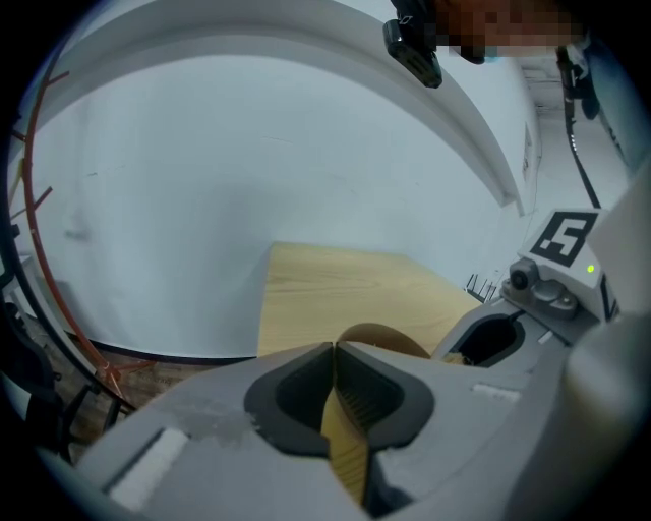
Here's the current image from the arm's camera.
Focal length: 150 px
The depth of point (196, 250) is 40.8 cm.
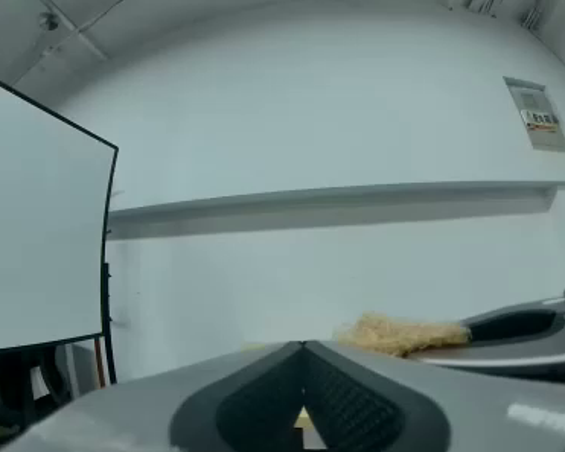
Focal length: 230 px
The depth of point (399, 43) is 105.0 cm.
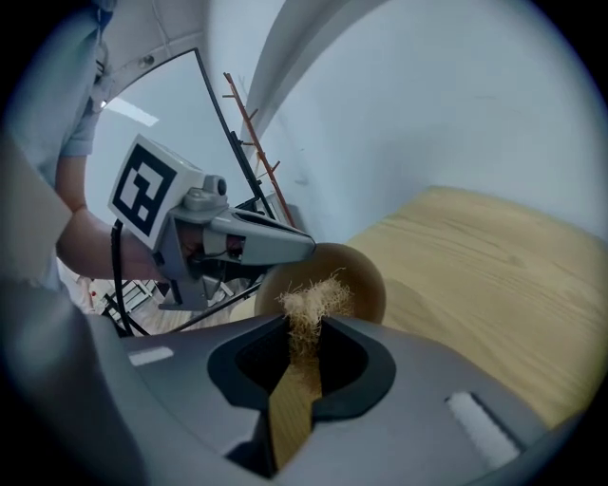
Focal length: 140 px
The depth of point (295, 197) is 134.5 cm.
